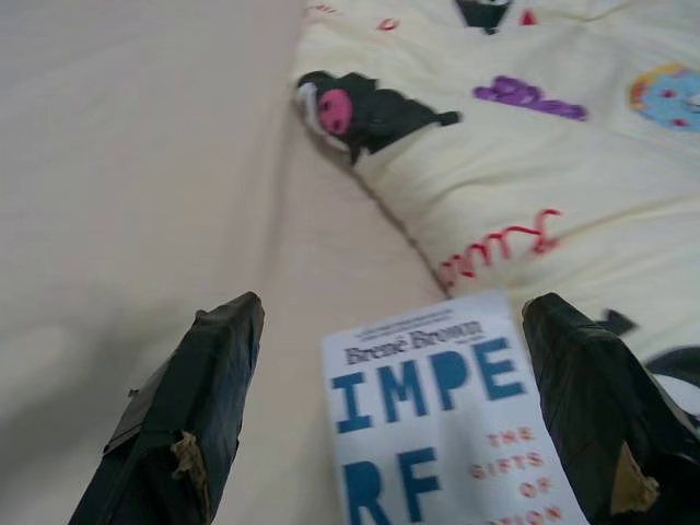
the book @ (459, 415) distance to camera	11.6 in
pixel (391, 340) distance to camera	13.1 in
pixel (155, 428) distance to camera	2.6 in
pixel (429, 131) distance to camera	13.8 in
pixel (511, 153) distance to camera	13.0 in
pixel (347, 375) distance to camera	13.0 in
